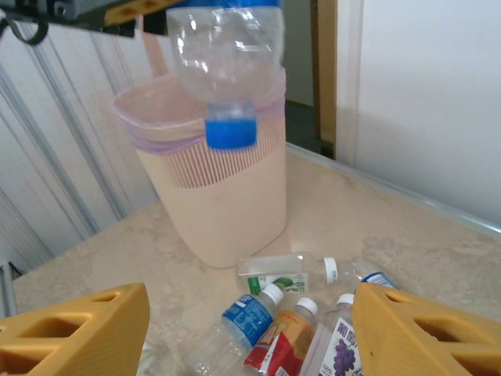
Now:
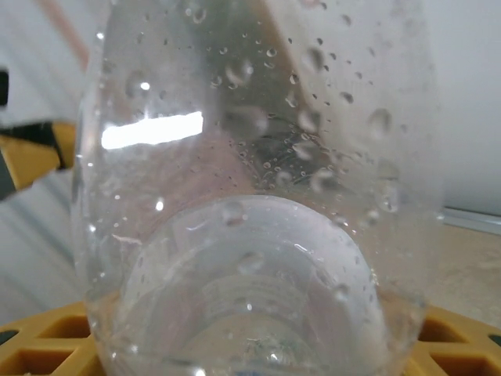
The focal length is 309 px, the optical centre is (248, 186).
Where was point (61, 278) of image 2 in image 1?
[35, 175]
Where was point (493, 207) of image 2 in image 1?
[469, 206]
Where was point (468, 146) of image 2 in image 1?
[472, 148]
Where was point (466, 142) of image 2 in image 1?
[472, 145]
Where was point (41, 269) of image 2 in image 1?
[15, 160]
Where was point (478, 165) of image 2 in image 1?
[473, 167]
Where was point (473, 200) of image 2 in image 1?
[454, 197]
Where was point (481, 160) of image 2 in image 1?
[477, 163]
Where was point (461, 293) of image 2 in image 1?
[438, 268]
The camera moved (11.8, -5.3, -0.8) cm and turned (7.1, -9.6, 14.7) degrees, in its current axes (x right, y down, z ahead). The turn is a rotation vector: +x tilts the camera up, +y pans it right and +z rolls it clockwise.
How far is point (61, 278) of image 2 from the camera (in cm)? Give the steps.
In image 1: (35, 175)
Lens distortion: small
Without the rotation = (35, 175) rotated by (-7.1, 9.6, -14.7) degrees = (110, 256)
Disparity in x = 110 − 61 = 49 px
Pixels from centre = 110 − 248 = -138 px
Depth = (focal length × move right − pixels from centre × move ahead) ÷ disparity = (309 × 11.8 − (-138) × (-0.8)) ÷ 49 = (3646.2 − 110.4) ÷ 49 = 3535.8 ÷ 49 = 72.2 cm
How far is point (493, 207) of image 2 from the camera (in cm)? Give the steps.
In image 1: (469, 206)
Lens distortion: small
Without the rotation = (469, 206) rotated by (-7.1, 9.6, -14.7) degrees = (562, 177)
Disparity in x = 562 − 493 = 69 px
Pixels from centre = 562 − 248 = 314 px
Depth = (focal length × move right − pixels from centre × move ahead) ÷ disparity = (309 × 11.8 − 314 × (-0.8)) ÷ 69 = (3646.2 − (-251.2)) ÷ 69 = 3897.4 ÷ 69 = 56.5 cm
